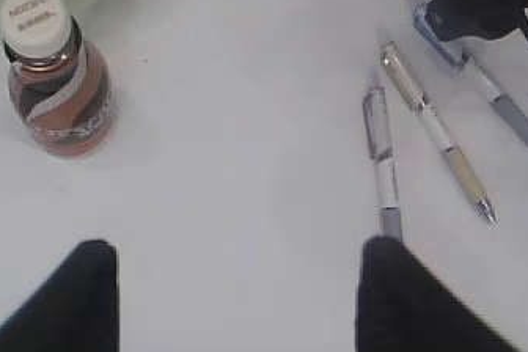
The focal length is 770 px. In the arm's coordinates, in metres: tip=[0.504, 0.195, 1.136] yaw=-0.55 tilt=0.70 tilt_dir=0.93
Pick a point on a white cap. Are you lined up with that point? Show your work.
White cap: pixel (36, 22)
Spot straight below the gripper: (179, 337)
Error right in the image ≈ -0.075 m
Error up in the image ≈ 0.136 m
Image right, in the arm's axes = (cos(yaw), sin(yaw)) = (cos(-0.55), sin(-0.55)) = (0.853, -0.523)
Image up, in the arm's axes = (-sin(yaw), cos(yaw)) = (0.523, 0.853)
Move = error right × image right + error up × image up = -0.075 × (0.853, -0.523) + 0.136 × (0.523, 0.853) = (0.007, 0.155) m
New position = tip + move = (0.504, 0.195) + (0.007, 0.155) = (0.511, 0.350) m
Distance to move = √(0.007² + 0.155²) = 0.155 m
Lined up (within 0.02 m)? 0.155 ≥ 0.02, so no
